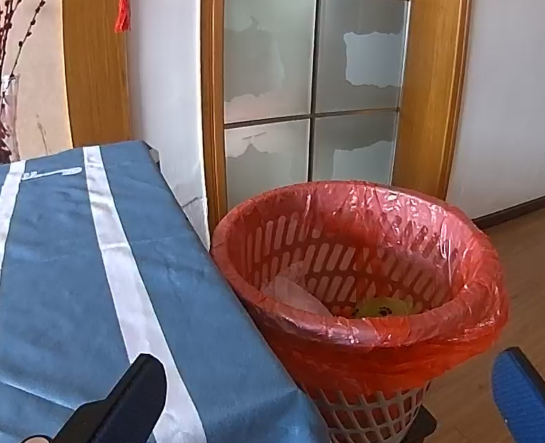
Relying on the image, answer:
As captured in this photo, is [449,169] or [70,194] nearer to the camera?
[70,194]

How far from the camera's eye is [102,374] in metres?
0.242

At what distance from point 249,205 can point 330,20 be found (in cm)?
127.4

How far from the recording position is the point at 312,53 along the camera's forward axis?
151.8cm

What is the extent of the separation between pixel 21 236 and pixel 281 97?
1271 mm

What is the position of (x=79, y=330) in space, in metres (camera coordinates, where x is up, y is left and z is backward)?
(-0.075, 0.140, -0.278)

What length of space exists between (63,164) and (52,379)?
0.456m

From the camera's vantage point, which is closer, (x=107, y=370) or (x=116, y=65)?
(x=107, y=370)

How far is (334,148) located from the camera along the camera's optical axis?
1.740 metres

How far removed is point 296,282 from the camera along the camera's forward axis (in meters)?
0.546

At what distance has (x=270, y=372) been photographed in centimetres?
24.8

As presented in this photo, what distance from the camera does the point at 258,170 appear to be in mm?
1632

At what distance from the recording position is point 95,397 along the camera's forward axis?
0.739 feet

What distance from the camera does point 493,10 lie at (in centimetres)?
142.6

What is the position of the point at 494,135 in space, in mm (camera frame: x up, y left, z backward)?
(400, -988, -1730)

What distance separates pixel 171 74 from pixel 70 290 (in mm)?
862

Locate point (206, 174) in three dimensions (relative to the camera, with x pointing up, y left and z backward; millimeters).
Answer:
(133, 188, -1208)

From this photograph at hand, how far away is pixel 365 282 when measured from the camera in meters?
0.564

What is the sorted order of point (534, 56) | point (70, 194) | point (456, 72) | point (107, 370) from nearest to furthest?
point (107, 370)
point (70, 194)
point (456, 72)
point (534, 56)

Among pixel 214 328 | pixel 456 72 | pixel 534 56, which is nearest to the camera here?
pixel 214 328

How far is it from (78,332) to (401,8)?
175.5 centimetres

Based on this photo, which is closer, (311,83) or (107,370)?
(107,370)

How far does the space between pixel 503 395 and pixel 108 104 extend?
3.520 ft
